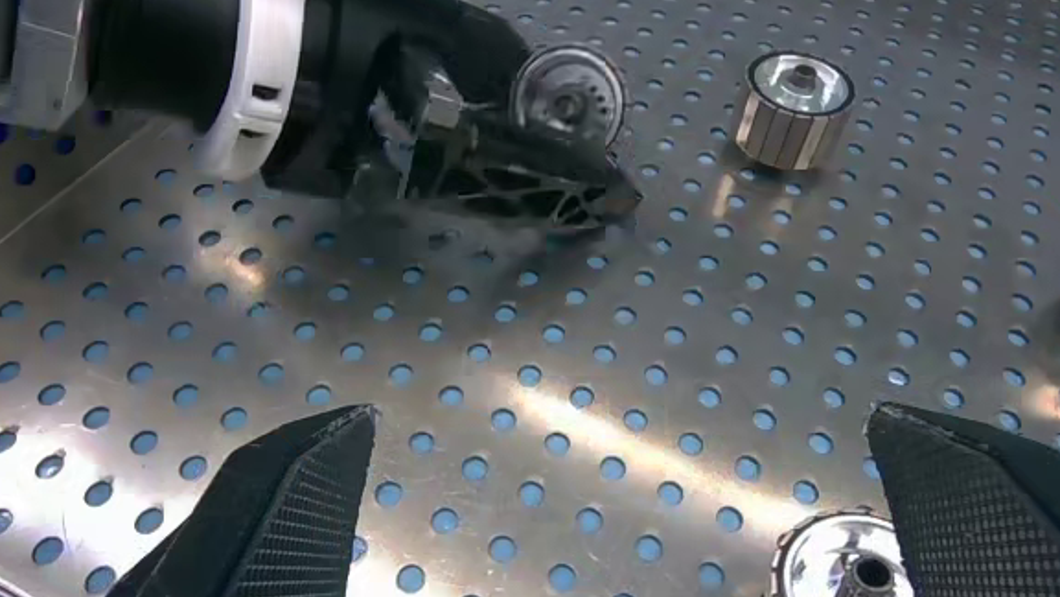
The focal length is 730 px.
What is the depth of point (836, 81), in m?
0.24
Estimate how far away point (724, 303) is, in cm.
21.9
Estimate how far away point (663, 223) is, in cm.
23.7
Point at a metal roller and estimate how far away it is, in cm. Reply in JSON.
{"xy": [797, 98], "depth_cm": 23.9}
